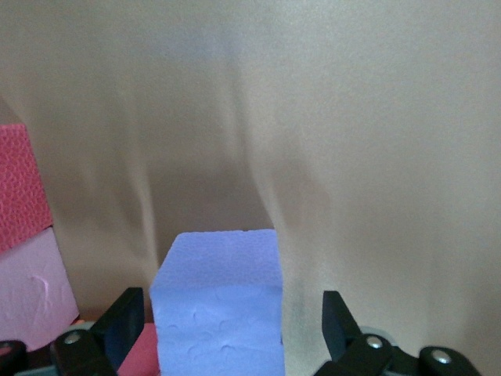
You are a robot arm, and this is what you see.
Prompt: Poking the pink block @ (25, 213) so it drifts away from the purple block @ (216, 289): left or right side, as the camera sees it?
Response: Right.

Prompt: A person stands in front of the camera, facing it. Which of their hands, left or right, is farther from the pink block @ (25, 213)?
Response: Left.

